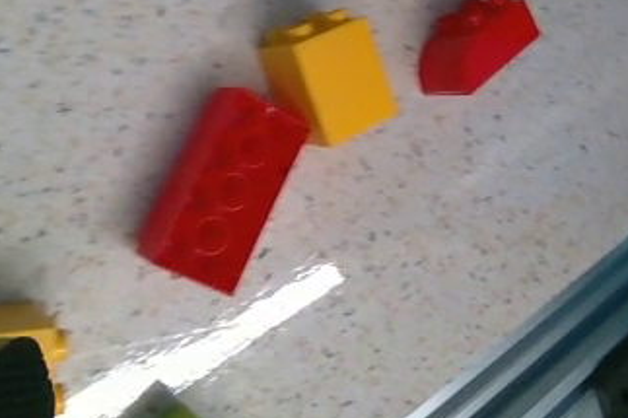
> Viewed from the camera, which direction does the yellow brick at (323,65) move if it trades places with the red lego at (214,205): left or right?
Left.
> Pushing the red lego at (214,205) over toward the yellow brick at (323,65): right or left, camera view?
Right.
